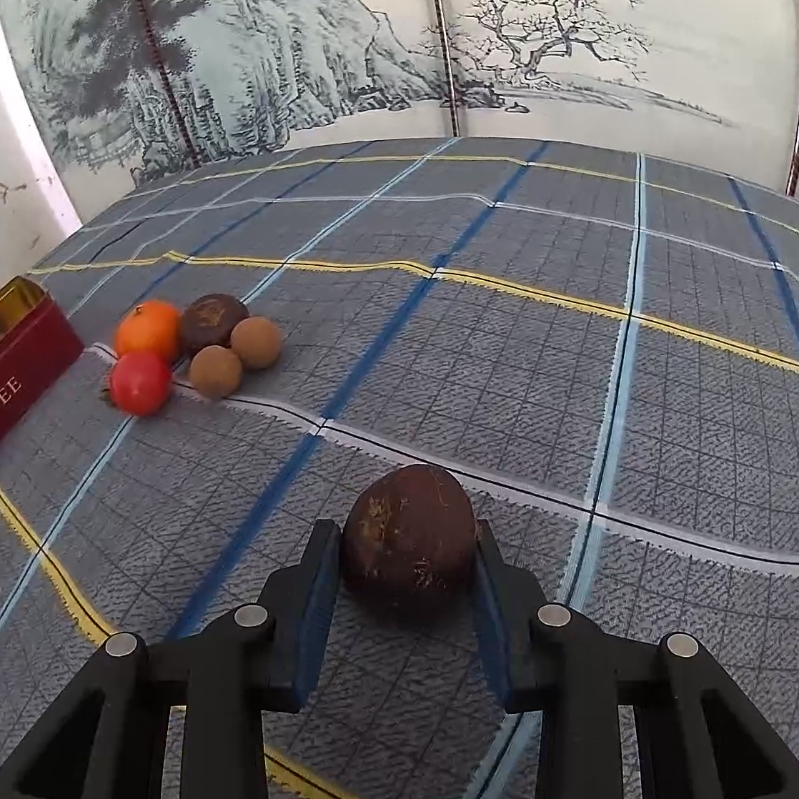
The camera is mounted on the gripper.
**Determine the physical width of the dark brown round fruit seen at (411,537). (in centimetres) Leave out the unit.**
3.4

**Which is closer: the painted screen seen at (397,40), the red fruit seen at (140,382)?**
red fruit

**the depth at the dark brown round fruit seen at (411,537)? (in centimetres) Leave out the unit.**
10.2

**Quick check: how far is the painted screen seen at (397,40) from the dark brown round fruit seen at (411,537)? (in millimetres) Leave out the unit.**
646

